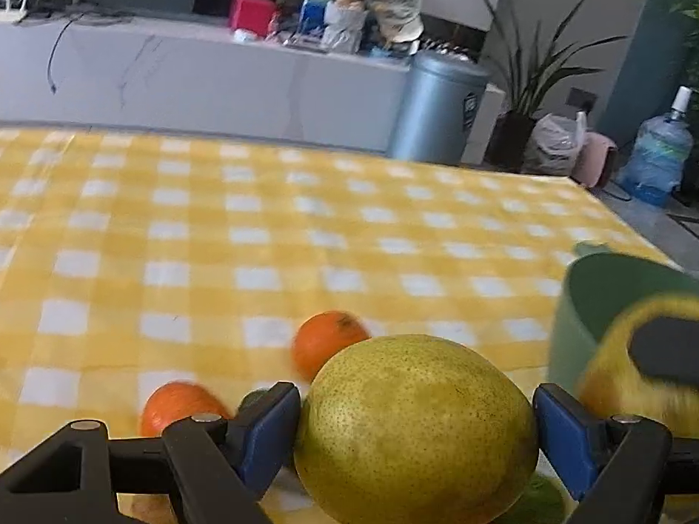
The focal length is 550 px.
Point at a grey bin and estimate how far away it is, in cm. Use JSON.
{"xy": [446, 86], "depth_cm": 162.3}
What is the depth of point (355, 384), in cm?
13.0
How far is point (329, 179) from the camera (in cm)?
53.7
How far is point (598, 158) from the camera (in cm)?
224.2
